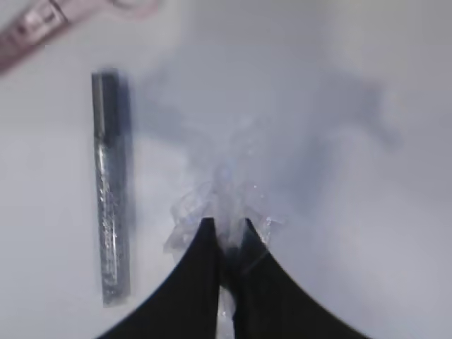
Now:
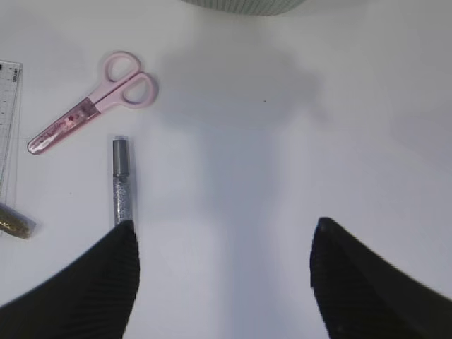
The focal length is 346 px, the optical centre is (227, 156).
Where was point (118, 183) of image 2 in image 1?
[101, 148]
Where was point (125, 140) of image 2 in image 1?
[112, 77]
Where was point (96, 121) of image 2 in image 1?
[65, 38]
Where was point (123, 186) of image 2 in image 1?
[110, 154]
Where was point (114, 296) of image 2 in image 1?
on the gripper
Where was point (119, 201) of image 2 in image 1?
[103, 179]
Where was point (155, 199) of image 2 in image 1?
[163, 175]
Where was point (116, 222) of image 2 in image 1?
[99, 210]
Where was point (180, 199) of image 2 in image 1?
[202, 177]
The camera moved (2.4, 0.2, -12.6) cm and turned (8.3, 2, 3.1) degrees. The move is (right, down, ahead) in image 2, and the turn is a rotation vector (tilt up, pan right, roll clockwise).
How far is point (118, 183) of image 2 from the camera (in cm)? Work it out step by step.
In image 1: (101, 148)
Lens distortion: small
Corrected for the turn = (101, 148) rotated by (-8.3, -2, -3.1) degrees = (87, 206)
Parallax in x = 87 - 118 = -31 px
Pixels from centre = 87 - 227 = -140 px
Depth = (focal length * move right - pixels from centre * move ahead) / parallax = (346 * 2.4 - (-140) * (-12.6)) / (-31) = (830.4 - 1764) / (-31) = -933.6 / (-31) = 30.1 cm
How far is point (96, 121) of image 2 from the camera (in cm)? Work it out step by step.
In image 1: (65, 38)
Lens distortion: small
Corrected for the turn = (65, 38) rotated by (-8.3, -2, -3.1) degrees = (51, 99)
Parallax in x = 51 - 96 = -45 px
Pixels from centre = 51 - 227 = -176 px
Depth = (focal length * move right - pixels from centre * move ahead) / parallax = (346 * 2.4 - (-176) * (-12.6)) / (-45) = (830.4 - 2217.6) / (-45) = -1387.2 / (-45) = 30.8 cm
